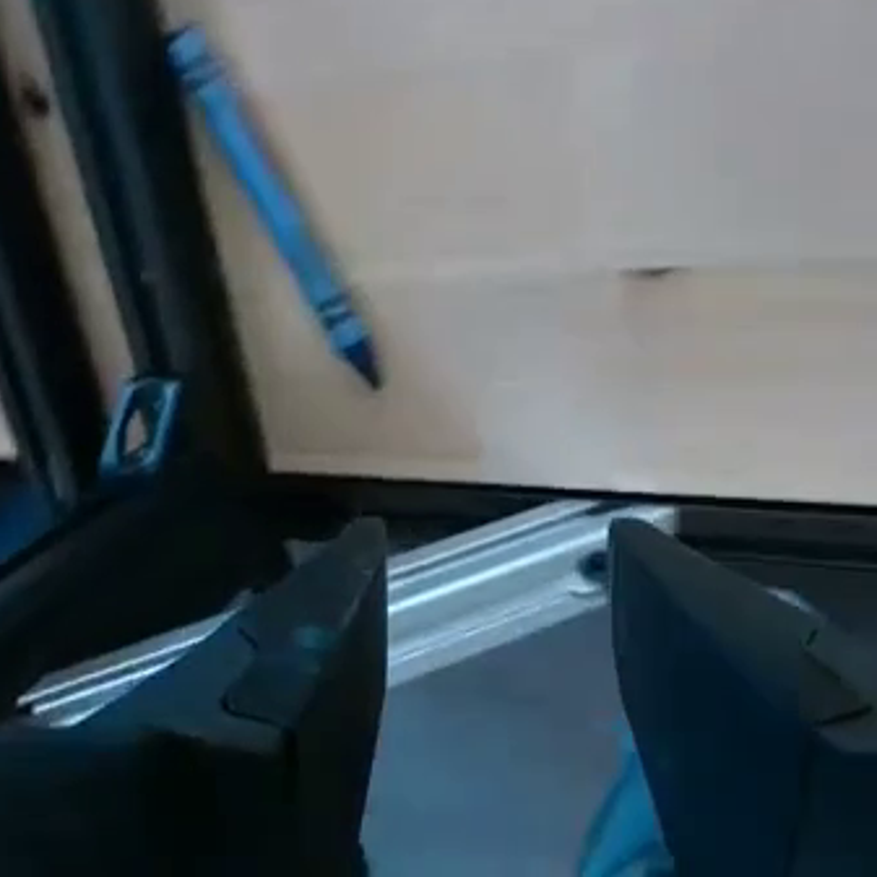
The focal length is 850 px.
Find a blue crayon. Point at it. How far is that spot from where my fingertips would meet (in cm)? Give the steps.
Where the fingertips would meet: at (507, 563), depth: about 11.0 cm
Blue crayon: at (274, 201), depth: about 19.7 cm
Forward = object depth - fingertip depth = 19.7 - 11.0 = 8.7 cm
Right of the fingertips: about -4.6 cm
Down from the fingertips: about -6.9 cm
Total distance = sqrt(forward^2 + right^2 + down^2) = sqrt(8.7^2 + (-4.6)^2 + (-6.9)^2) = 12.0 cm
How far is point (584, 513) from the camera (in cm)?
19.5
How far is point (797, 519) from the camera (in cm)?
17.9
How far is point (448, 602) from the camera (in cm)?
17.8
